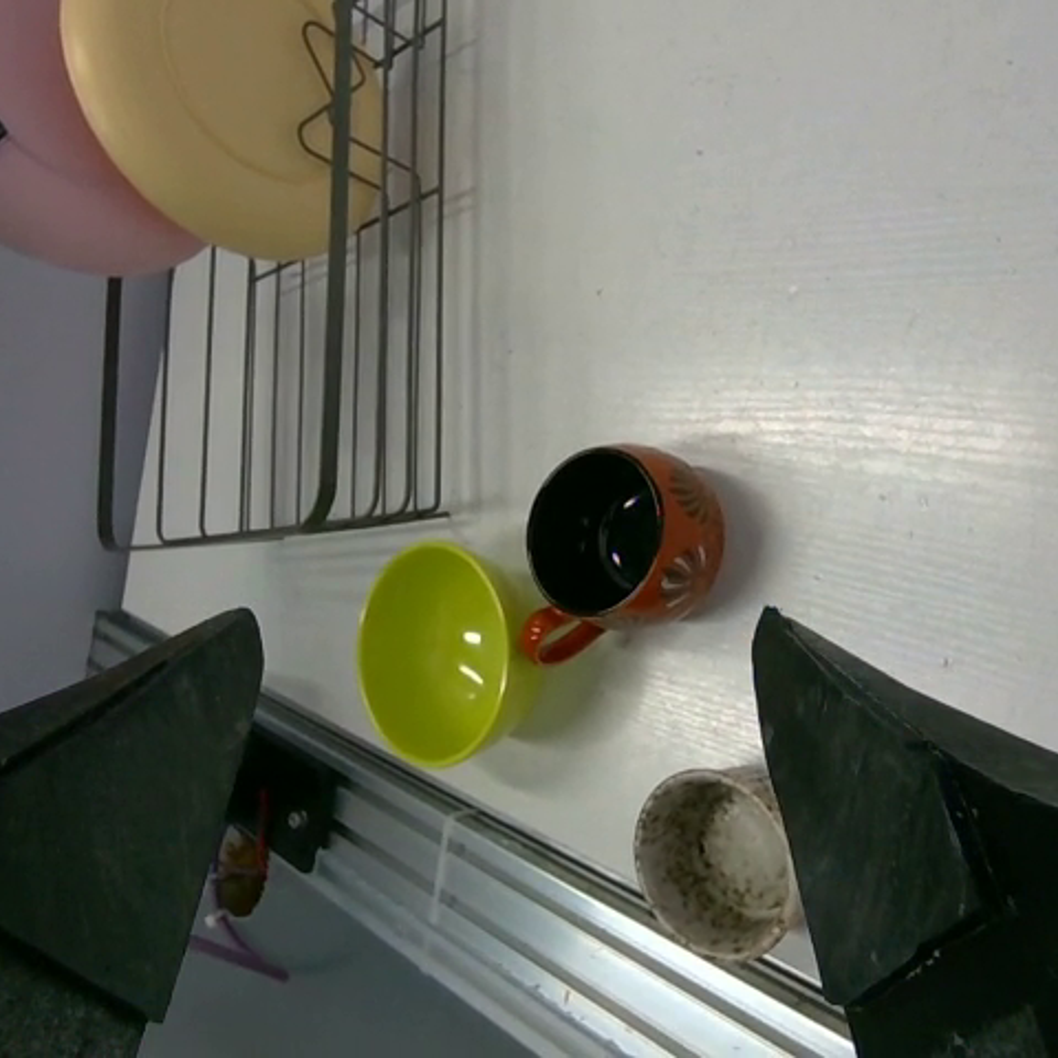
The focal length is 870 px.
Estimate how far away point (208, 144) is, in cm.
45.7
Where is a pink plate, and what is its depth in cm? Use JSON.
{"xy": [47, 192], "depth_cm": 44.0}
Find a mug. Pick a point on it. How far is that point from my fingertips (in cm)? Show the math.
Where the fingertips would meet: at (502, 632), depth ≈ 14.9 cm
Mug: at (627, 530), depth ≈ 40.5 cm
Ahead = object depth − fingertip depth = 40.5 − 14.9 = 25.6 cm
Right of the fingertips ≈ 4.9 cm
Down from the fingertips ≈ -1.6 cm
Straight-line distance = √(ahead² + right² + down²) = √(25.6² + 4.9² + (-1.6)²) = 26.1 cm
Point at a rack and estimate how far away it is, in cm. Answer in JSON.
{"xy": [298, 380], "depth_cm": 63.1}
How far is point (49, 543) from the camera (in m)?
0.772
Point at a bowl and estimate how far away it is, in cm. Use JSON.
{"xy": [444, 673], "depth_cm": 46.6}
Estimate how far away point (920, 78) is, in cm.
34.9
